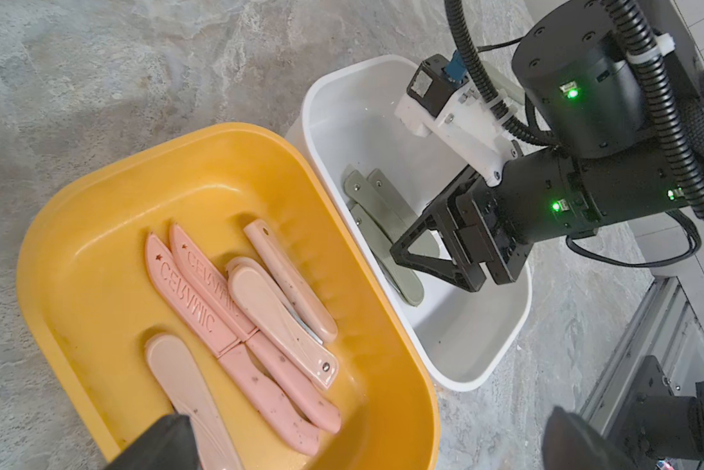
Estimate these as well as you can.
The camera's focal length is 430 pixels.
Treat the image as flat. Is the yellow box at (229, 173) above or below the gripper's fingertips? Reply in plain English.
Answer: The yellow box at (229, 173) appears above the gripper's fingertips in the image.
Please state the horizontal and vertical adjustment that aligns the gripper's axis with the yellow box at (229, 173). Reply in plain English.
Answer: To center the yellow box at (229, 173) on the tool axis, the gripper moves 10.2 cm to the left and 4.5 cm down.
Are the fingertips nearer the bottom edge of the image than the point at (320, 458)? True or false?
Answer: False.
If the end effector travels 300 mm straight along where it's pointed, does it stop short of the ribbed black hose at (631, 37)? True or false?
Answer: false
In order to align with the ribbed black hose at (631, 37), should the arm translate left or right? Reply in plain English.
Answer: The lateral correction needed for the ribbed black hose at (631, 37) is to the right.
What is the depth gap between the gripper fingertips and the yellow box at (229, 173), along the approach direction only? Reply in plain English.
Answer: Projected onto the approach axis, the distance from the fingertips to the yellow box at (229, 173) comes to 20.5 cm.
